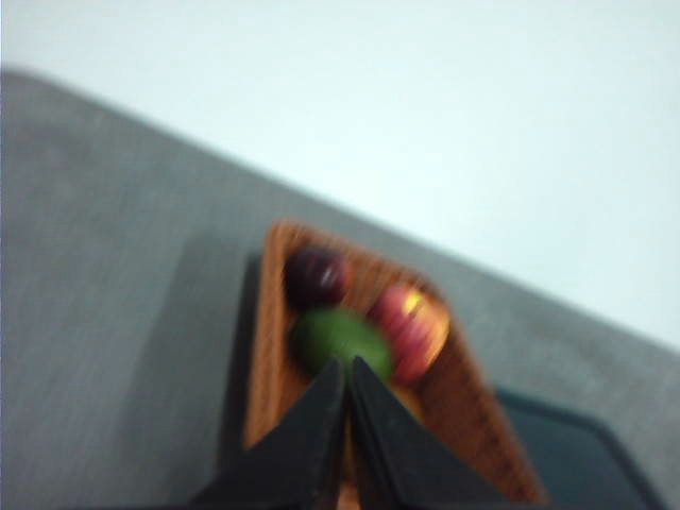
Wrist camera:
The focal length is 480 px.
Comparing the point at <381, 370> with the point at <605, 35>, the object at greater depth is the point at <605, 35>.
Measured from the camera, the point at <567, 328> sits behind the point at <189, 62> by 16.8 centimetres.
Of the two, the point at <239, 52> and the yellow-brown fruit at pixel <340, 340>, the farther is the point at <239, 52>.
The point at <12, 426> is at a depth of 24.6 centimetres.
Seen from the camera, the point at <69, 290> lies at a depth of 34.3 centimetres.
